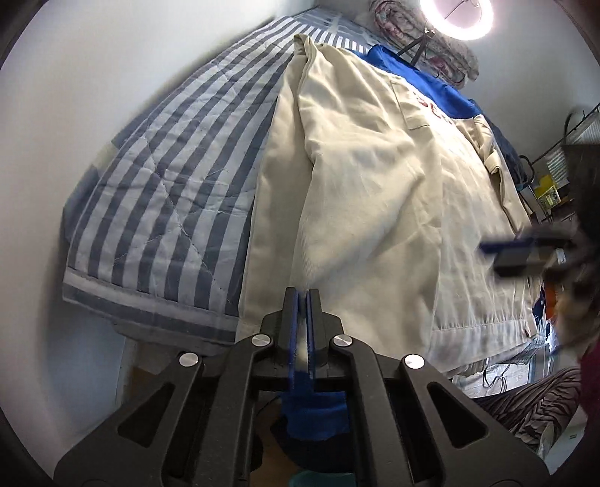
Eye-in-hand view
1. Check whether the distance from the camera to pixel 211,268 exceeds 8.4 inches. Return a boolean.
false
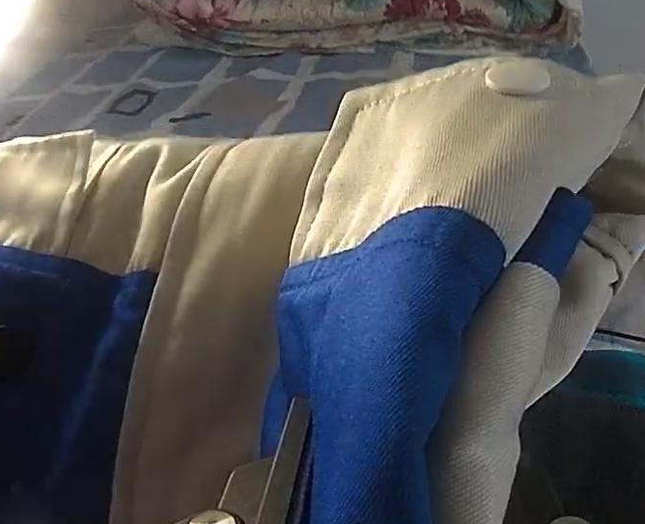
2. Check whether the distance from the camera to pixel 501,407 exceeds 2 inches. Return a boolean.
true
